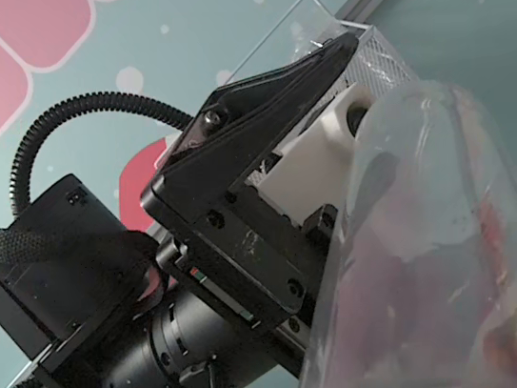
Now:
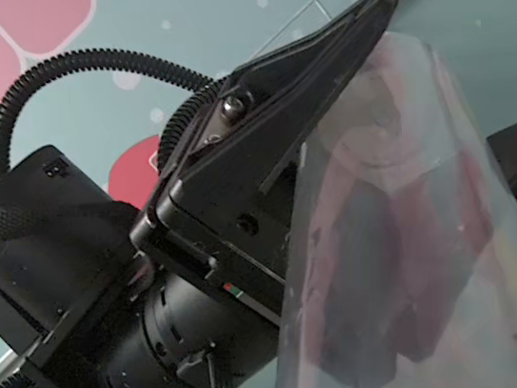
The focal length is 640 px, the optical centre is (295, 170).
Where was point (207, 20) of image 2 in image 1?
[204, 21]
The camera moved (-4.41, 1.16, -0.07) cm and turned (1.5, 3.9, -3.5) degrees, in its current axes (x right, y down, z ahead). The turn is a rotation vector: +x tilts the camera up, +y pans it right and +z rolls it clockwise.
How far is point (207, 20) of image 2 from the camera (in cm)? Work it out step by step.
Match in image 1: (204, 21)
Lens distortion: small, but non-square pixels can throw off triangulation
Estimated depth ≈ 72.9 cm
